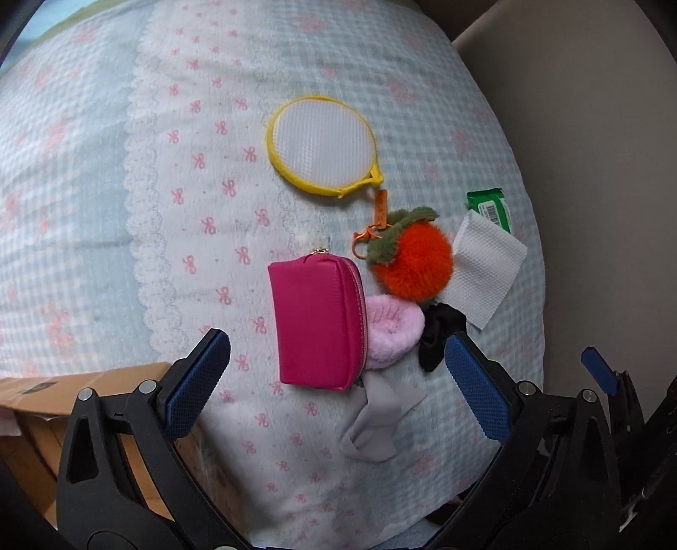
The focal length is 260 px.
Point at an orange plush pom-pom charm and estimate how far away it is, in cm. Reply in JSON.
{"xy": [413, 265], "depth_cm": 19.9}
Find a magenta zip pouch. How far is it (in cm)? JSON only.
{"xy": [317, 322], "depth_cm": 17.3}
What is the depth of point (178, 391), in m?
0.07
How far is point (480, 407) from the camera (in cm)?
7.4
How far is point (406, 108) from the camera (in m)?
0.28
